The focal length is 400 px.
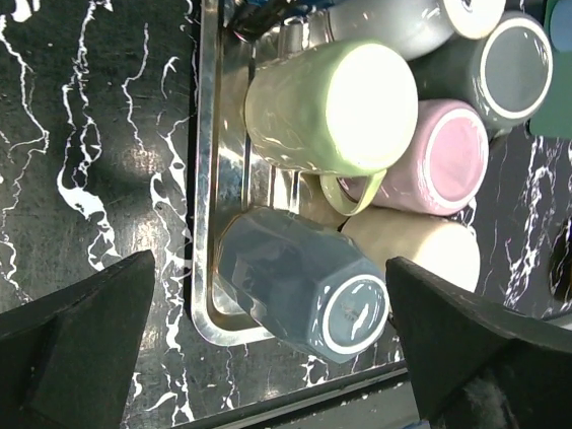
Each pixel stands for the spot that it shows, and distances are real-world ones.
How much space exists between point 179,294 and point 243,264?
61mm

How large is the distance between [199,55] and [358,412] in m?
0.365

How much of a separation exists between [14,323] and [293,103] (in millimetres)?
188

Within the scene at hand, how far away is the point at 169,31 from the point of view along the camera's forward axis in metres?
0.249

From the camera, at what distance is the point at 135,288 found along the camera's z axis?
0.409 feet

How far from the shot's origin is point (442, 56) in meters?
0.299

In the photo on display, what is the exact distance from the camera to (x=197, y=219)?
0.894 feet

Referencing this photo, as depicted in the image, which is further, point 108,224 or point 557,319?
point 557,319

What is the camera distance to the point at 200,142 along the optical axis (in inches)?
10.40

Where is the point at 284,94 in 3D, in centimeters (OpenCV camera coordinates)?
(-0.1, -7.3, 23.9)

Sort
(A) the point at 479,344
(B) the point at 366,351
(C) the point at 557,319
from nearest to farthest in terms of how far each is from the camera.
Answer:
(A) the point at 479,344
(B) the point at 366,351
(C) the point at 557,319

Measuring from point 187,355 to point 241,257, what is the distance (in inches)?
3.76

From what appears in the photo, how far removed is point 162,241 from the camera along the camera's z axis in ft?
0.889

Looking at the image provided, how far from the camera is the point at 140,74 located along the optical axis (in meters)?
0.245

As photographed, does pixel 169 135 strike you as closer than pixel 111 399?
No

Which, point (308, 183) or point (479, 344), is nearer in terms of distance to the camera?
point (479, 344)

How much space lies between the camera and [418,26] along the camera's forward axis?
26.9cm

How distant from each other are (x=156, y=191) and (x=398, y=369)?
323mm

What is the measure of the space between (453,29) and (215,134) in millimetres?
169

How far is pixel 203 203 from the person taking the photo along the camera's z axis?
0.273 metres

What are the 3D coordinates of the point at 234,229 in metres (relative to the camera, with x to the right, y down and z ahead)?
(-0.037, 0.011, 0.282)

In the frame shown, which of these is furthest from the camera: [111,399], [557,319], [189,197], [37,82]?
[557,319]

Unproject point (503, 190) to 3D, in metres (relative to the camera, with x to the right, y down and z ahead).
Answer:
(0.259, -0.029, 0.473)
